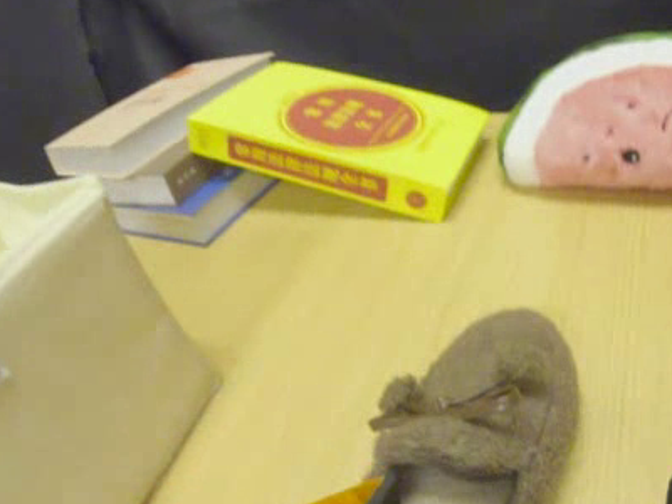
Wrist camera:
Query: I'd like the distance from the camera to the point at (535, 227). (in centimetres) Answer in a sentence.
Result: The depth of the point at (535, 227) is 41.7 centimetres.
Query: Estimate, in the real 3D scene, the distance from the watermelon plush near (671, 118) to the yellow book near (341, 140). (in centimetres) Answer in a sentence.
Result: The watermelon plush near (671, 118) and the yellow book near (341, 140) are 28.6 centimetres apart.
Query: Is the wooden table near (667, 288) located more distant from the camera compared to the yellow book near (341, 140)? (yes/no)
Result: no
Query: Of the watermelon plush near (671, 118) and the point at (387, 37), which has the smaller depth? Answer in a sentence.
Result: Checking the watermelon plush near (671, 118) against the point at (387, 37), the one with less depth is the watermelon plush near (671, 118).
Query: closer one? the point at (318, 17) / the point at (526, 232)
Answer in a sentence.
Result: Of the point at (318, 17) and the point at (526, 232), the shallower in depth is the point at (526, 232).
